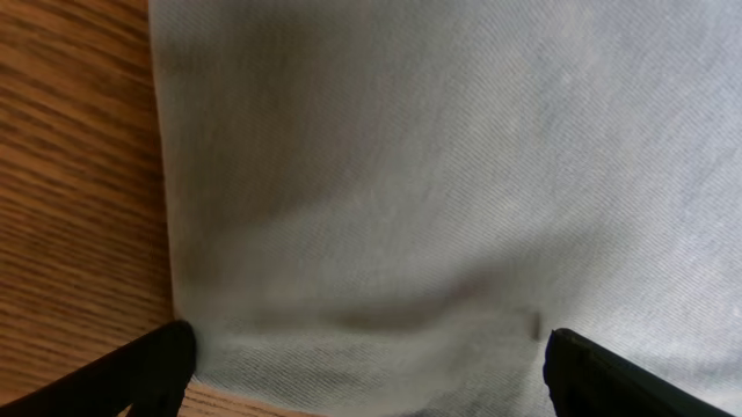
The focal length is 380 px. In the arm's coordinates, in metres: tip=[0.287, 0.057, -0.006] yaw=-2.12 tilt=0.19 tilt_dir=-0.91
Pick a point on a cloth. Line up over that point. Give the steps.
Cloth: pixel (455, 161)
Where the gripper would land: (367, 331)
Gap right in the picture: about 0.020 m
Gap up in the picture: about 0.046 m
Picture right, in the arm's axes = (cos(yaw), sin(yaw)) = (cos(-2.12), sin(-2.12)) = (-0.522, -0.853)
Picture up, in the arm's axes = (-sin(yaw), cos(yaw)) = (0.853, -0.522)
Move = gap right * picture right + gap up * picture up = 0.020 * (-0.522, -0.853) + 0.046 * (0.853, -0.522) = (0.029, -0.041) m
Target = tip + move = (0.287, 0.057) + (0.029, -0.041) = (0.316, 0.016) m
Distance to move = sqrt(0.029^2 + (-0.041)^2) = 0.050 m
Lined up before the move (within 0.02 m)? 0.050 >= 0.02, so no
